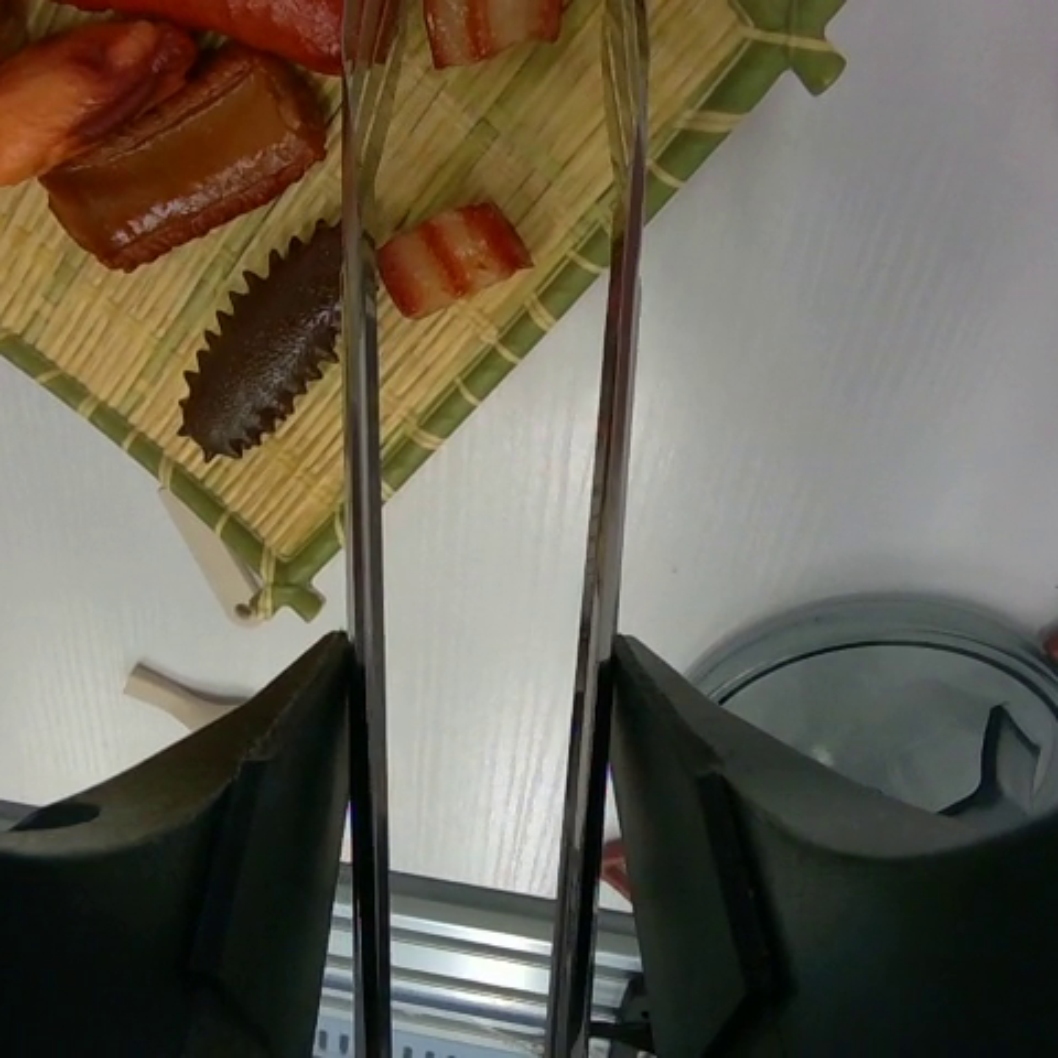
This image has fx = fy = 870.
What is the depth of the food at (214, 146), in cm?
22.2
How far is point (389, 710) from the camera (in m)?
0.323
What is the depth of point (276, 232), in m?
0.233
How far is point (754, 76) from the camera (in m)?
0.187
